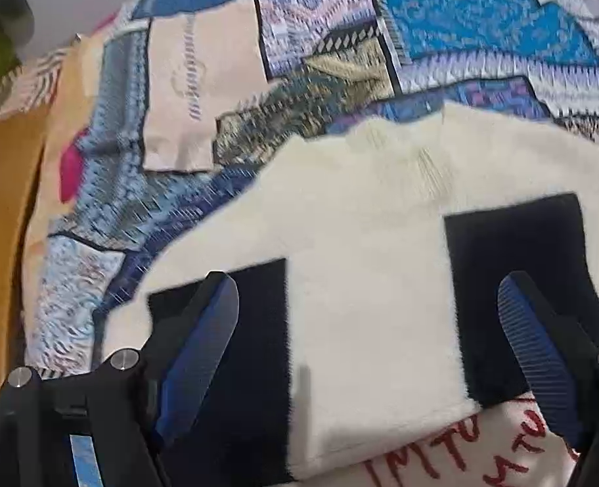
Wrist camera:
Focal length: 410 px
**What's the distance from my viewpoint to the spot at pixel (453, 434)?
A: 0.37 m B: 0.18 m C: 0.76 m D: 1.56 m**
B

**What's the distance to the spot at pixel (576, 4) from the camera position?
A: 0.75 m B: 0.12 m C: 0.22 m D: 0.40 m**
D

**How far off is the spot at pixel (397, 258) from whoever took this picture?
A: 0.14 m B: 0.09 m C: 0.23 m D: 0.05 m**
C

